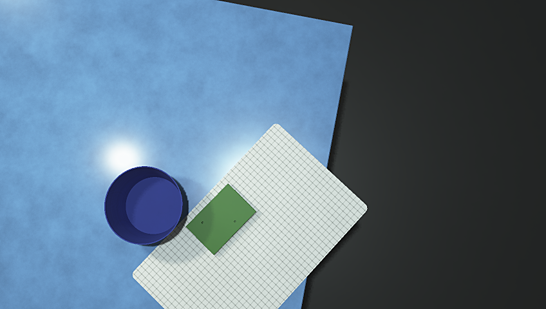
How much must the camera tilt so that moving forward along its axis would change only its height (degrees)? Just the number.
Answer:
7
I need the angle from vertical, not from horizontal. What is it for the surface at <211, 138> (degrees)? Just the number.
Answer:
90
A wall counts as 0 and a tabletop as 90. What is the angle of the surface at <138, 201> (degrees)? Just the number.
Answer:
90
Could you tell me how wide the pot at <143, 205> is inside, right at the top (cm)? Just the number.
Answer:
16.0
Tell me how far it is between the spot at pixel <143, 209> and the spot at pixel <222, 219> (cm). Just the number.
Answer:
18.3
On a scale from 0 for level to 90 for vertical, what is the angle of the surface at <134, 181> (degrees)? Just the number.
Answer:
79
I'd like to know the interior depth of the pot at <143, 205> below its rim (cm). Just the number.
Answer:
8.9
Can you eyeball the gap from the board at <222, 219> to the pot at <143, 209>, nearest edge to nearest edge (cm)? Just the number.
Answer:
2.0
